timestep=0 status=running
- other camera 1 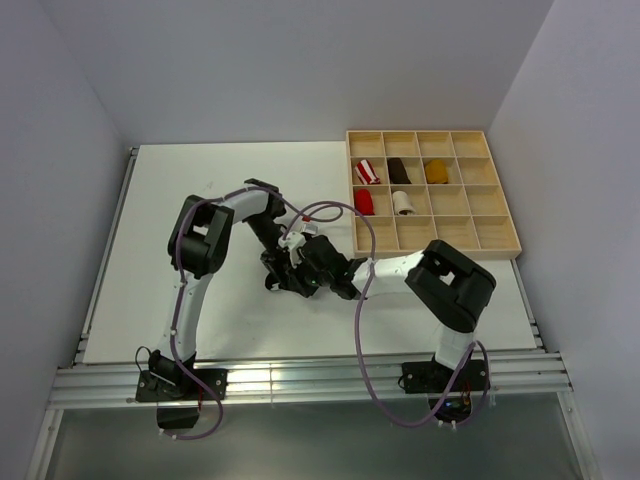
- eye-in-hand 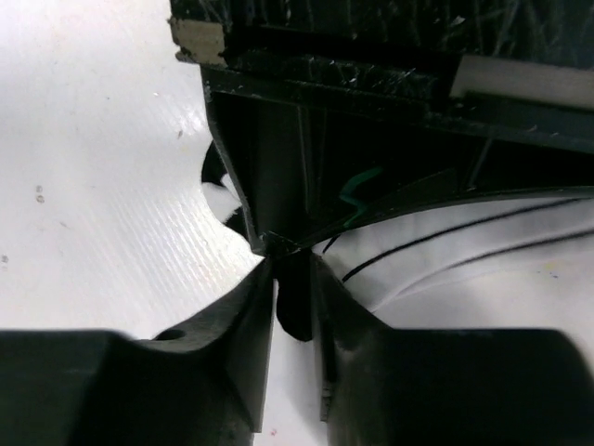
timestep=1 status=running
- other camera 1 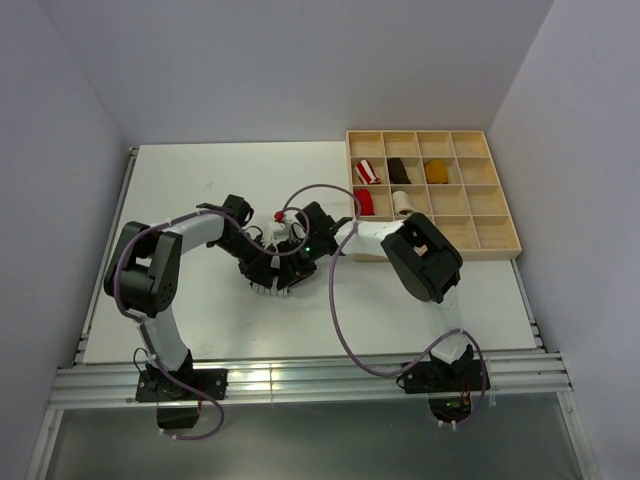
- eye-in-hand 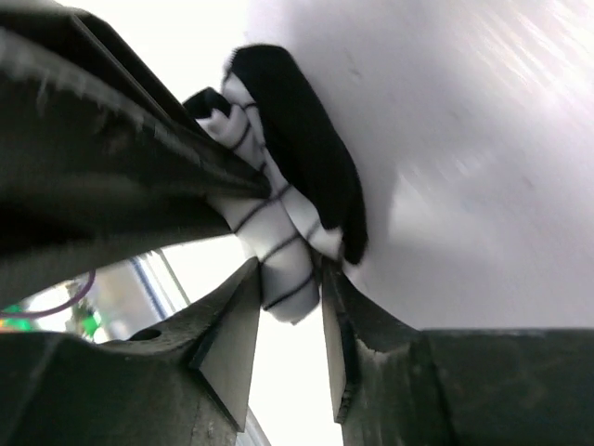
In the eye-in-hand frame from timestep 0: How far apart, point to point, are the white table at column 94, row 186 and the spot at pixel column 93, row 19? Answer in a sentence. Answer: Measured in 3D, the distance from the white table at column 94, row 186 to the spot at pixel column 93, row 19 is 8.3cm.
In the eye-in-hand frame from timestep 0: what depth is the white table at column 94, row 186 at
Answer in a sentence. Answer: Measured from the camera, the white table at column 94, row 186 is 17.9cm away.
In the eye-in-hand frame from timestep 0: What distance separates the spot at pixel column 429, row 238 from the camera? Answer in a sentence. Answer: From the lens, the spot at pixel column 429, row 238 is about 14.7cm away.
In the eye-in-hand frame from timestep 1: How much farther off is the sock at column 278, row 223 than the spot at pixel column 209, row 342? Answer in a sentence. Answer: The sock at column 278, row 223 is more remote from the camera than the spot at pixel column 209, row 342 by 6.2cm.
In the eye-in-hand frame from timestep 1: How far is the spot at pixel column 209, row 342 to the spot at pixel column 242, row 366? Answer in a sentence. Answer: The Euclidean distance from the spot at pixel column 209, row 342 to the spot at pixel column 242, row 366 measures 4.0cm.
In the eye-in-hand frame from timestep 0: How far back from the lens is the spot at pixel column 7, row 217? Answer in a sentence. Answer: The z-distance from the camera to the spot at pixel column 7, row 217 is 19.0cm.
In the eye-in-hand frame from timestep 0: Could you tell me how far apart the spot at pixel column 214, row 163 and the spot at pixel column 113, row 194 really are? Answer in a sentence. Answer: The Euclidean distance from the spot at pixel column 214, row 163 to the spot at pixel column 113, row 194 measures 5.8cm.
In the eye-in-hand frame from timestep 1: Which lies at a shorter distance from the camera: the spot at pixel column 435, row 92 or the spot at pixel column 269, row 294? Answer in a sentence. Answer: The spot at pixel column 435, row 92 and the spot at pixel column 269, row 294 differ in depth, and the closer of them is the spot at pixel column 435, row 92.
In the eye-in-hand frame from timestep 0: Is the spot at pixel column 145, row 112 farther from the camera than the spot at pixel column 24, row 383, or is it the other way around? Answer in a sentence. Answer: Out of the spot at pixel column 145, row 112 and the spot at pixel column 24, row 383, the one further from the camera is the spot at pixel column 145, row 112.
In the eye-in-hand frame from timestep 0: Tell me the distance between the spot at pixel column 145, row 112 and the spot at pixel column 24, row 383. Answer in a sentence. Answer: The distance from the spot at pixel column 145, row 112 to the spot at pixel column 24, row 383 is 16.4cm.
